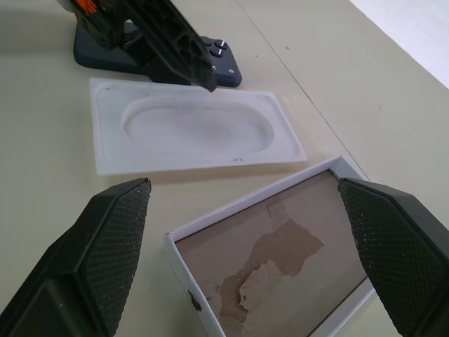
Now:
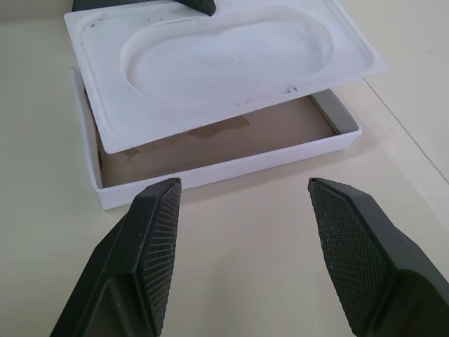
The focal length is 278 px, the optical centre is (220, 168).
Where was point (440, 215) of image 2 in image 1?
hidden
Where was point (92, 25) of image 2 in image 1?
moved
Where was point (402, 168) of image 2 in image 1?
hidden
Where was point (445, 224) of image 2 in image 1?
hidden
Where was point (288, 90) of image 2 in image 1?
moved
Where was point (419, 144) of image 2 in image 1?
hidden
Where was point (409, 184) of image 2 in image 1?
hidden
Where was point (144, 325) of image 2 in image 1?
on the gripper
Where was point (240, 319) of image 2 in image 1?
out of view
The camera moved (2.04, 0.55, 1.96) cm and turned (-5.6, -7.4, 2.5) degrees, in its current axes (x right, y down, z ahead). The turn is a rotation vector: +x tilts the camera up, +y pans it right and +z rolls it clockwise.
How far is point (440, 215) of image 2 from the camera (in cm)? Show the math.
Match in image 1: hidden, so can't triangulate
Depth by eye ≈ 19.4 cm
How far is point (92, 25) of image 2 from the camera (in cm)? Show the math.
Match in image 1: it moved, so can't triangulate
Depth by eye ≈ 17.2 cm
